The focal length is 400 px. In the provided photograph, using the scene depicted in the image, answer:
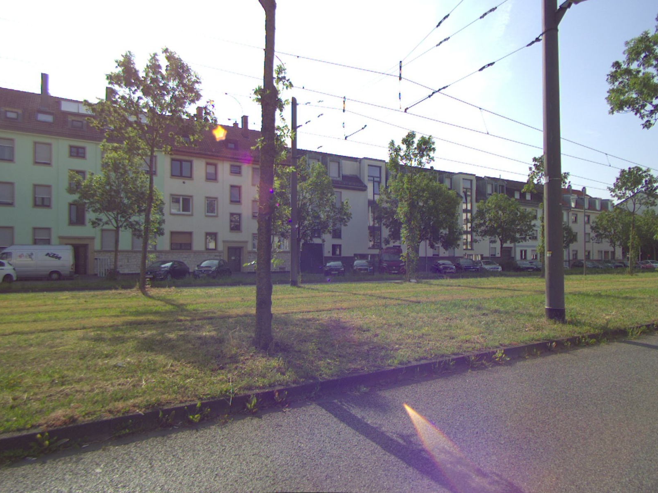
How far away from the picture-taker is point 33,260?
26903mm

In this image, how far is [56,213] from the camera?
30131 mm

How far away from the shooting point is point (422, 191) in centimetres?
3503

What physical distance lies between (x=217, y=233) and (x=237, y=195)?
3.96 metres

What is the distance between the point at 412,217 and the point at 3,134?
29682 millimetres

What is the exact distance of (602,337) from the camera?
730 centimetres

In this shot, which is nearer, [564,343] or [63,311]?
[564,343]

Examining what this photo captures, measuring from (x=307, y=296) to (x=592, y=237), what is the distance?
64716 millimetres

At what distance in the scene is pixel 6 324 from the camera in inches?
276

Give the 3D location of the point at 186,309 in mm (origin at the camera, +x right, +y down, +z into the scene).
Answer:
(-3264, 1380, 9143)

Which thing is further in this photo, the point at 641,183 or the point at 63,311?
the point at 641,183

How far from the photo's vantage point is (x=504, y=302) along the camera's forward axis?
10557 millimetres

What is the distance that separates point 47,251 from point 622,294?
3218 cm

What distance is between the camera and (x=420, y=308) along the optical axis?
913 centimetres

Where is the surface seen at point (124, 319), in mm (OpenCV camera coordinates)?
(-3889, 1338, 7500)

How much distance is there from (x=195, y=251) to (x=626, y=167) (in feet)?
125

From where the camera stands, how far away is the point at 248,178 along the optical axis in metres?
38.9

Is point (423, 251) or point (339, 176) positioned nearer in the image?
point (339, 176)

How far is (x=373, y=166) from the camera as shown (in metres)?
49.4

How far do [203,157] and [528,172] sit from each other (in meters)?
26.6

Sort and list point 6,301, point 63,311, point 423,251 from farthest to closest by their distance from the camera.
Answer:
point 423,251 > point 6,301 > point 63,311

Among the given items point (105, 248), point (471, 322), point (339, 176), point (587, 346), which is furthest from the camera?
point (339, 176)

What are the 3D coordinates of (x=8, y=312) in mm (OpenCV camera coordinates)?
(-7055, 1392, 8592)
